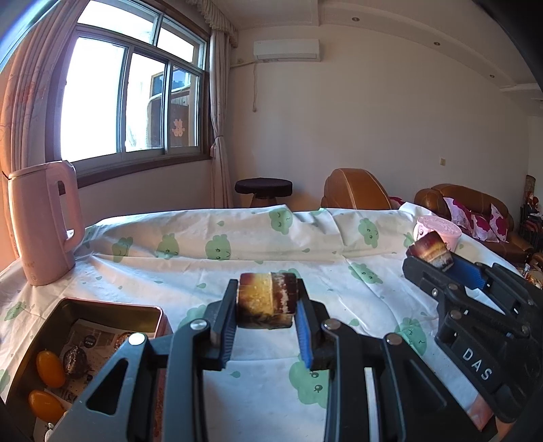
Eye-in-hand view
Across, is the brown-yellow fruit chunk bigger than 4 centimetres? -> no
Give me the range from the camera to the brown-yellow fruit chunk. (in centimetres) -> 10 centimetres
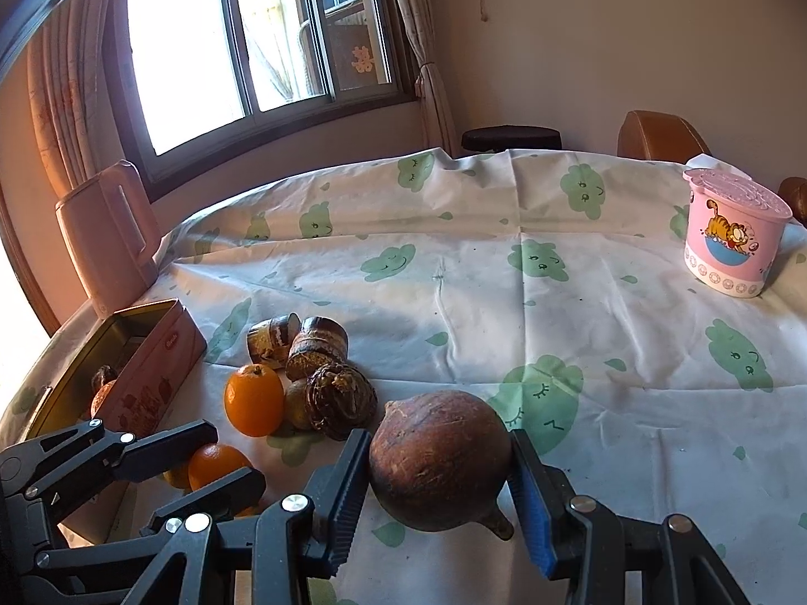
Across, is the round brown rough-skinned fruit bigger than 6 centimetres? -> no
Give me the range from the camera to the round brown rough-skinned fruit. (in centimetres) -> 9 centimetres
